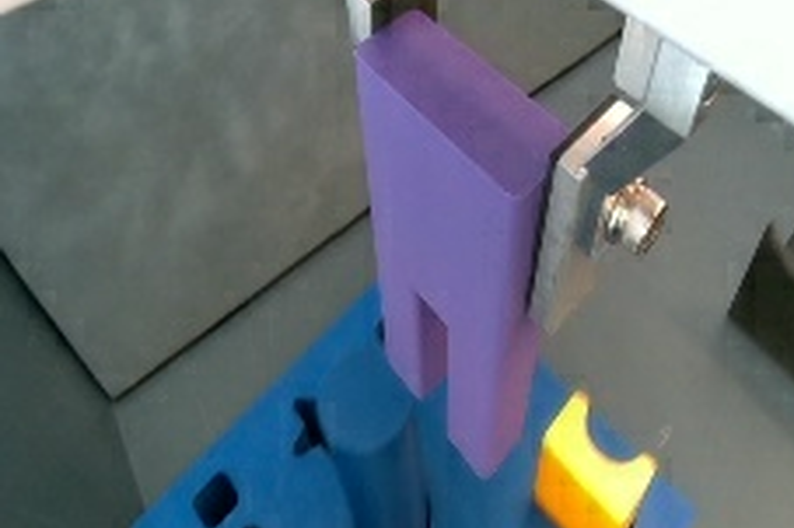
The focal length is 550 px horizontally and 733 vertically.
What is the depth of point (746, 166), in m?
0.50
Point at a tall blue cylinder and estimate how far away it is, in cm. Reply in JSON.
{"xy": [365, 414], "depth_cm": 22.7}
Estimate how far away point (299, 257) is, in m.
0.47
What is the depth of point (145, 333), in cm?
41.6
